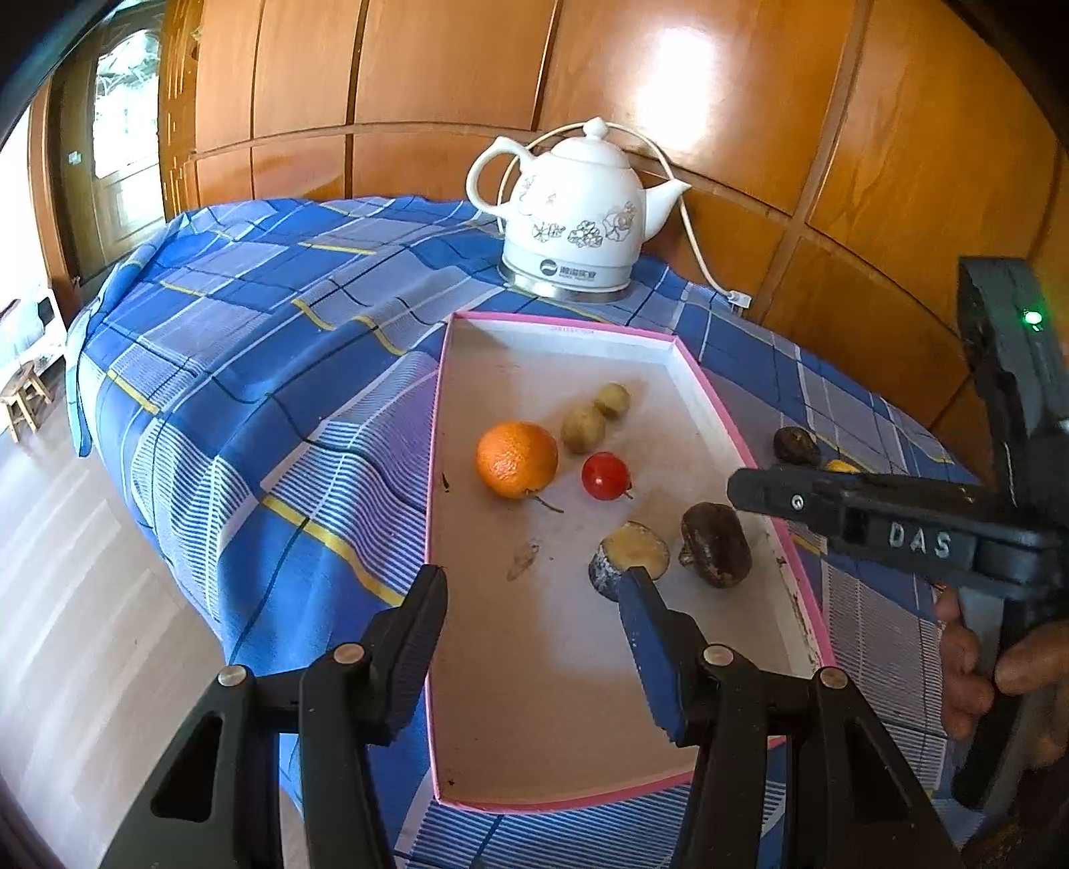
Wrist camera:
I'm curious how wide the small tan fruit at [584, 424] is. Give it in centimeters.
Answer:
2.6
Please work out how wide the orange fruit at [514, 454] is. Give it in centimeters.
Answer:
4.0
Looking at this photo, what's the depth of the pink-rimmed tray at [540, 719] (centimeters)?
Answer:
14.6
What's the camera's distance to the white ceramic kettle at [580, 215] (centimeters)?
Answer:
33.5
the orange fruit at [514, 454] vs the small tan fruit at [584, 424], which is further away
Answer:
small tan fruit
